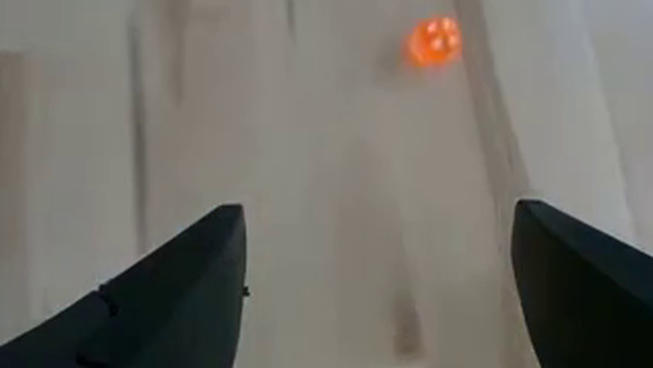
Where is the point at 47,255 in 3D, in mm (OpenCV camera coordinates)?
(-84, 21, 204)

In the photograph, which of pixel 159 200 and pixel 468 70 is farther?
pixel 468 70

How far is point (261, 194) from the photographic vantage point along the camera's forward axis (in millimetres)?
221

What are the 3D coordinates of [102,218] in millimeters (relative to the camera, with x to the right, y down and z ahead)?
(-70, 10, 209)

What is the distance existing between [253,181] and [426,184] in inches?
2.38

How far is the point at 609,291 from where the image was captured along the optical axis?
0.271 ft

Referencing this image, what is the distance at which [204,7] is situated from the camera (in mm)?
228

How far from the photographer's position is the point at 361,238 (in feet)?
0.738

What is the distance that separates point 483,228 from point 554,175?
0.036 metres

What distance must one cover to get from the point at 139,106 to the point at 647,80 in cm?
19.6

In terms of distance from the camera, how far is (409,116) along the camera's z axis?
237 millimetres

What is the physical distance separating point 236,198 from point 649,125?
0.163 meters

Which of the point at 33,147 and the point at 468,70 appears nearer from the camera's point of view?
the point at 33,147

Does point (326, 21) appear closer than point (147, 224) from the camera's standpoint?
No

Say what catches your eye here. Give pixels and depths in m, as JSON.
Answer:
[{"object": "tiny orange die", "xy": [436, 45], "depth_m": 0.242}]

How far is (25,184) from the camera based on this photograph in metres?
0.206

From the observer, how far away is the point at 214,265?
8.4 centimetres

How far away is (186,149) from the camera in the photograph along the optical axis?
21.8 centimetres
